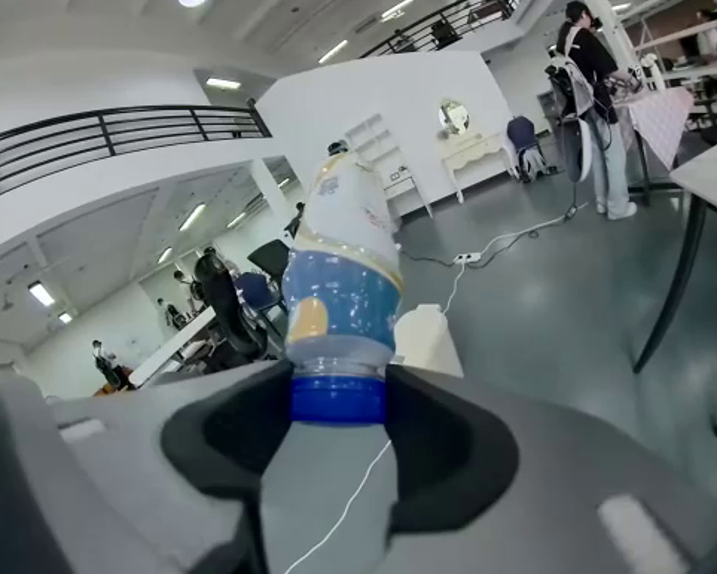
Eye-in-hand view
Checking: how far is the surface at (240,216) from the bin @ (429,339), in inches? Looks like 334.2 in.
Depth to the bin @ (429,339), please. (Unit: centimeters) Its depth is about 85.1 cm.
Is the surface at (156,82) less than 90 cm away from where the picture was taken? No
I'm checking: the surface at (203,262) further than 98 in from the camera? No
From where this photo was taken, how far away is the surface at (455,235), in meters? Roughly 2.466 m from the viewpoint.
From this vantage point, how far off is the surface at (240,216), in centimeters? Close to 739.7 cm.
